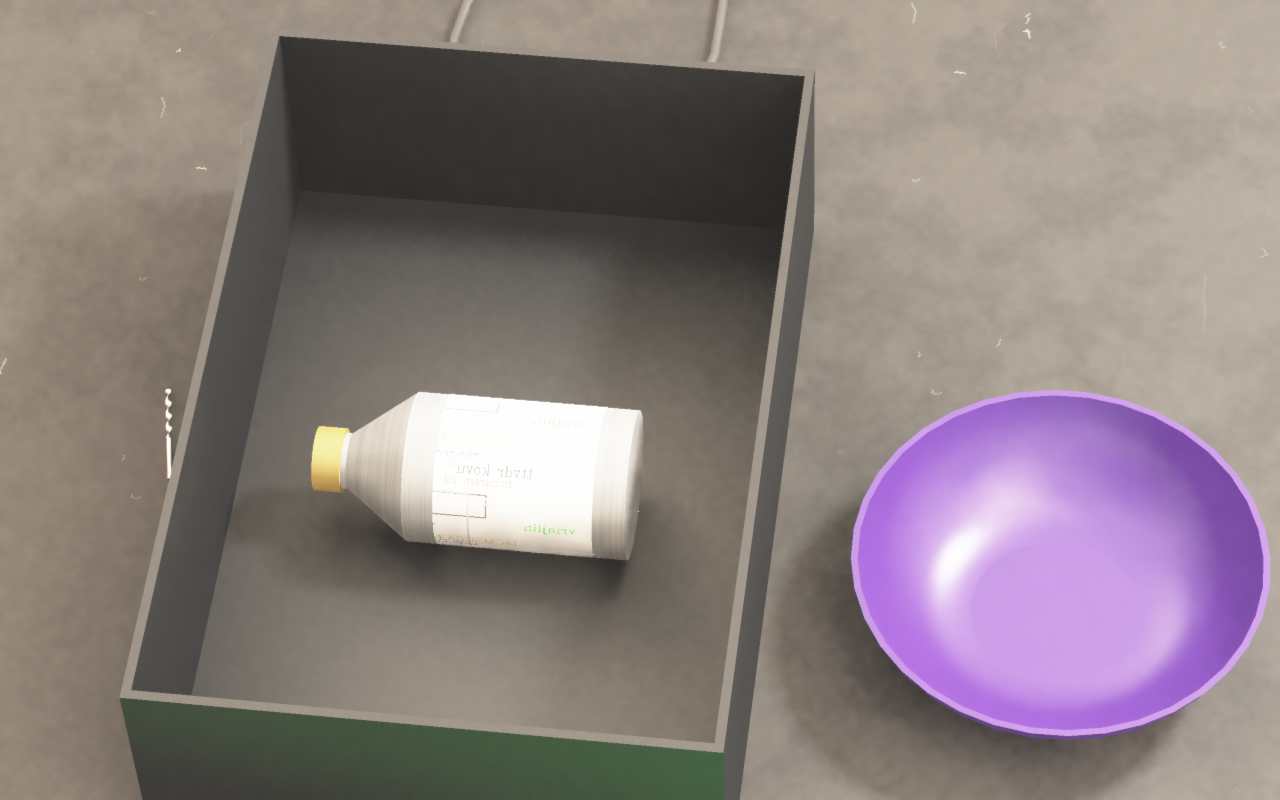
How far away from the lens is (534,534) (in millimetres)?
2073

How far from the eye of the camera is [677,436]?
7.057 ft

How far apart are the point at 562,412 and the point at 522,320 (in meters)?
0.125

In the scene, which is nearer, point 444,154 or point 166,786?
point 166,786

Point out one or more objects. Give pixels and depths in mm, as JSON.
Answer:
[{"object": "bowl", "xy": [1060, 564], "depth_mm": 2100}]

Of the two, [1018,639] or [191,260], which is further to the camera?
[191,260]

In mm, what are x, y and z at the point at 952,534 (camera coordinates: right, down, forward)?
(145, 63, 2104)

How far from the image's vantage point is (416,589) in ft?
6.901

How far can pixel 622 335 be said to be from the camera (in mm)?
2188

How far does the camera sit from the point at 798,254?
212.5 centimetres

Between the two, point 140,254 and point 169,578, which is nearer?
point 169,578

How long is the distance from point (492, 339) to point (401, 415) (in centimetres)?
11.9

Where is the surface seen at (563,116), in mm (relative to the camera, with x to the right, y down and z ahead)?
(-37, -136, 2175)

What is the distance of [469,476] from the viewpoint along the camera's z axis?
6.774ft

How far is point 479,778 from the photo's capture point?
195.0cm

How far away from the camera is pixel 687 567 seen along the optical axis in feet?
6.910

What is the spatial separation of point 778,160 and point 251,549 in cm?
31.7

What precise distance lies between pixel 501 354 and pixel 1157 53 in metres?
0.378
